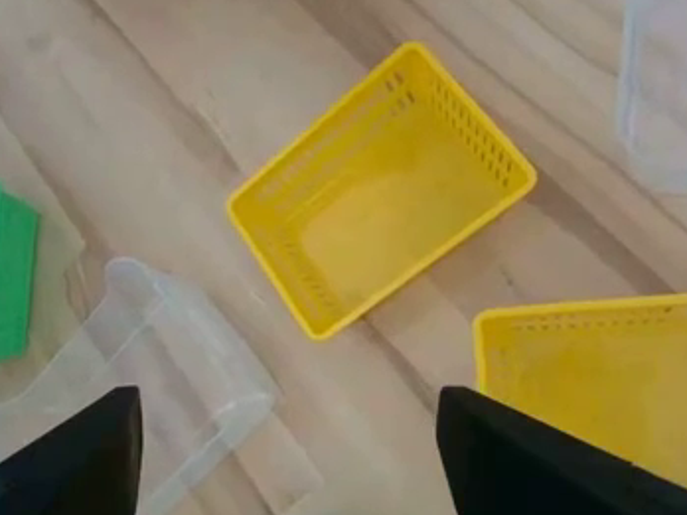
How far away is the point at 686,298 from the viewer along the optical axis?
326 millimetres

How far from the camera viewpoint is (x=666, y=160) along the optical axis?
39.2 cm

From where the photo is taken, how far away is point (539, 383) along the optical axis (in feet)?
1.28

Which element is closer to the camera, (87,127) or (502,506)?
(502,506)

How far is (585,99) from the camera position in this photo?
1.347 feet

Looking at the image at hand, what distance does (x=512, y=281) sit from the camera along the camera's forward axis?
40.7cm

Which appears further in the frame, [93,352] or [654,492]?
[93,352]

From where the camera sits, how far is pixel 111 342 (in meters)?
0.49

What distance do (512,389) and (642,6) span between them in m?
0.23

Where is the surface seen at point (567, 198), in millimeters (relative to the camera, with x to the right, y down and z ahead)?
(129, -34, 405)

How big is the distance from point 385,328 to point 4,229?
0.32m

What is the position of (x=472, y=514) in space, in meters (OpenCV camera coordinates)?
(0.019, 0.038, 0.096)

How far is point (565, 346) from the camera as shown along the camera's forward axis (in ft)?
1.27

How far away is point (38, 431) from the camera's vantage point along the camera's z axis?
0.50 m

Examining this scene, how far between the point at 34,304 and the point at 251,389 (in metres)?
0.22

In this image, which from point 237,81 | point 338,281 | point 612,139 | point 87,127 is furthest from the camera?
point 87,127

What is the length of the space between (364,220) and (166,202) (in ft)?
0.53

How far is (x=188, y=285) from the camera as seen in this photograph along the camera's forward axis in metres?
0.47

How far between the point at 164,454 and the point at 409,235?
0.793 ft

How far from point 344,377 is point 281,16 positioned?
268 millimetres

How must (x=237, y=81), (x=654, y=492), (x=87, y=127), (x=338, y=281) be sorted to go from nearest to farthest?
(x=654, y=492) < (x=338, y=281) < (x=237, y=81) < (x=87, y=127)

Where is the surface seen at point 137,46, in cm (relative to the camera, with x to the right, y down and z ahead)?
(-17.2, -17.6, 52.3)

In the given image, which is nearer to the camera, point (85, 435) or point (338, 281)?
point (85, 435)
